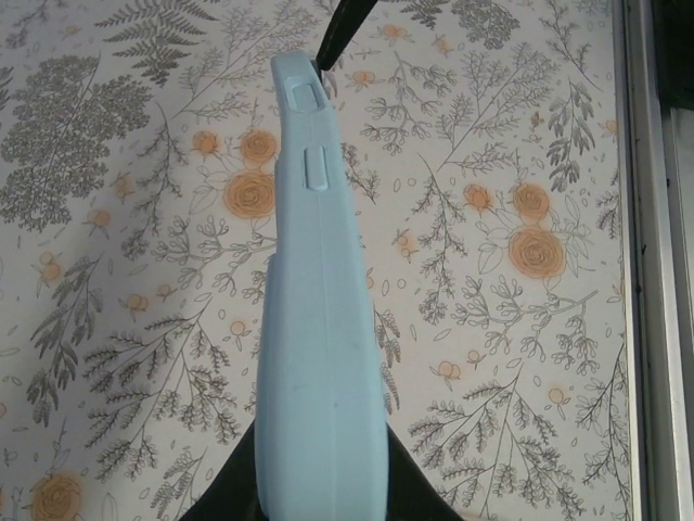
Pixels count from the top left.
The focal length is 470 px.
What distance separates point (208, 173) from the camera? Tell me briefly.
Along the camera's viewing axis, point (208, 173) is 0.332 metres out.
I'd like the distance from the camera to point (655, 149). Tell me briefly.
The image puts point (655, 149) at a depth of 0.376 metres.
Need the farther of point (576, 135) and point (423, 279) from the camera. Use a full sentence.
Checking point (576, 135) against point (423, 279), the farther from the camera turns out to be point (576, 135).
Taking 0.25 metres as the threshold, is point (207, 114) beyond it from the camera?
Yes.
